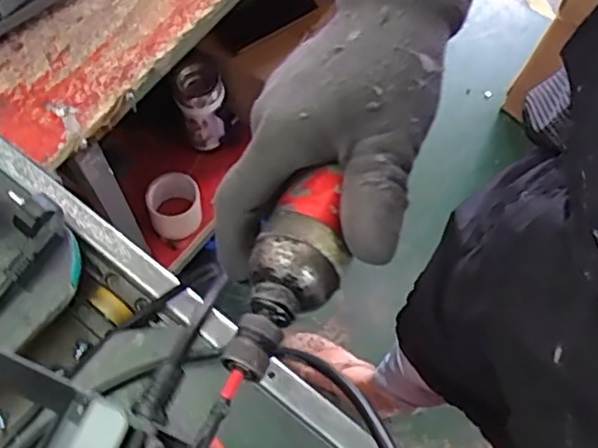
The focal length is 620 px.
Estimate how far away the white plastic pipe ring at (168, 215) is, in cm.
100.6
